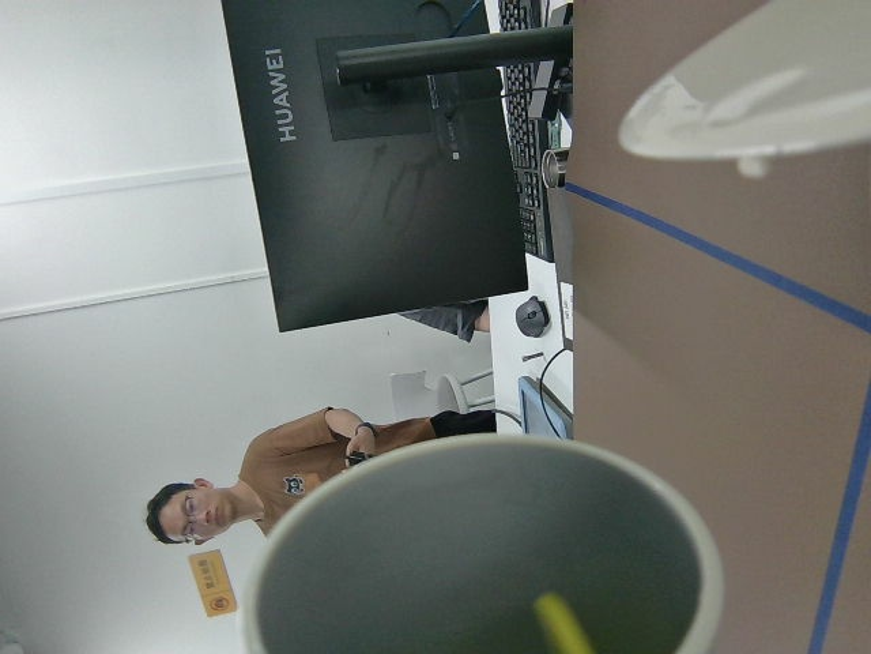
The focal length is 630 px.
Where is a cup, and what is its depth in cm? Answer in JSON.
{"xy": [477, 545], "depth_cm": 17.5}
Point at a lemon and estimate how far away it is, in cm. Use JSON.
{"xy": [562, 628], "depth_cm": 17.5}
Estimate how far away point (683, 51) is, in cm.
46.9
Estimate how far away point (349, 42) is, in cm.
74.2
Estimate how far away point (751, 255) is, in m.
0.437
